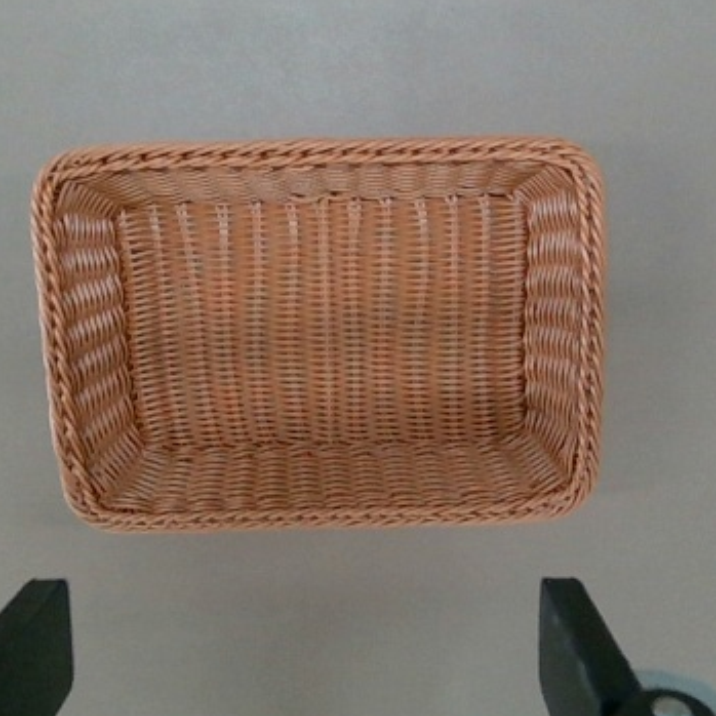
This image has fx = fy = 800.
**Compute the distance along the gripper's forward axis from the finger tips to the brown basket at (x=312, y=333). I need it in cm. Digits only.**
38.0

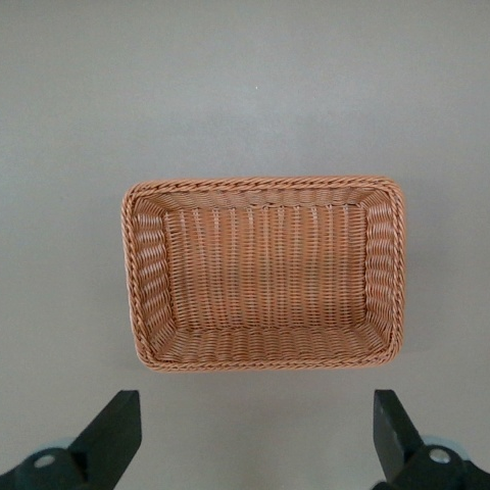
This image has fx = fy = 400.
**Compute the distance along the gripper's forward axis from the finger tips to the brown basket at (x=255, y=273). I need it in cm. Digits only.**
38.1

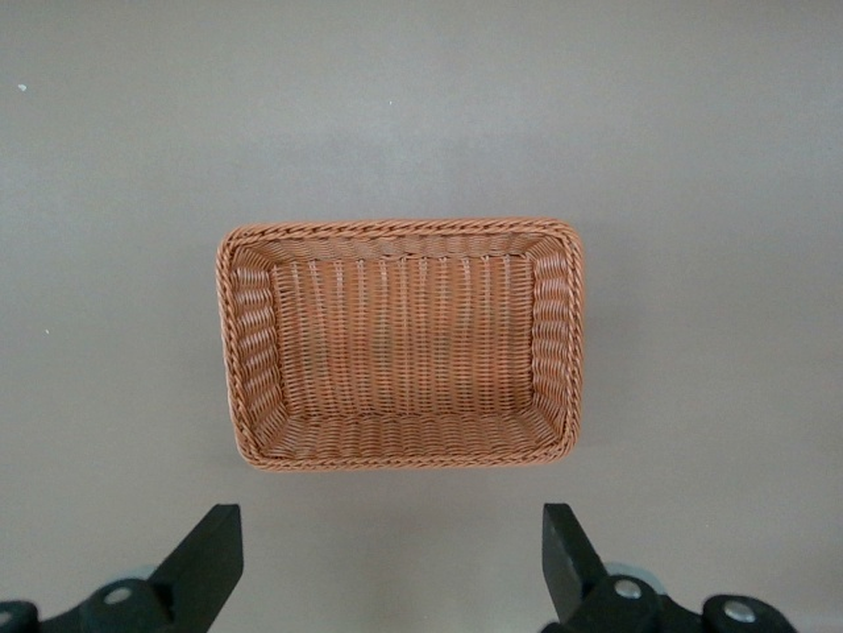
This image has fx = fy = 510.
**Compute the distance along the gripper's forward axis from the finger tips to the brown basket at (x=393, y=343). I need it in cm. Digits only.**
38.1

